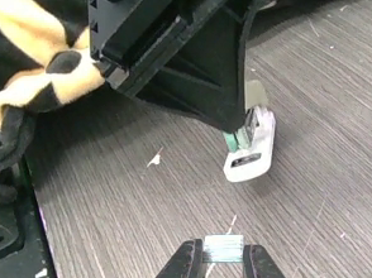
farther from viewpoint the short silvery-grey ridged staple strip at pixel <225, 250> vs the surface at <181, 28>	surface at <181, 28>
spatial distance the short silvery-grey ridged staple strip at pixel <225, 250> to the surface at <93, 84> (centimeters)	25.9
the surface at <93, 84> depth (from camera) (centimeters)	38.0
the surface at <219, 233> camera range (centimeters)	32.6
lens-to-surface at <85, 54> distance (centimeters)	38.9
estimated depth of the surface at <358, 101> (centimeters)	38.3
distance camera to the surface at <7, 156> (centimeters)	36.9
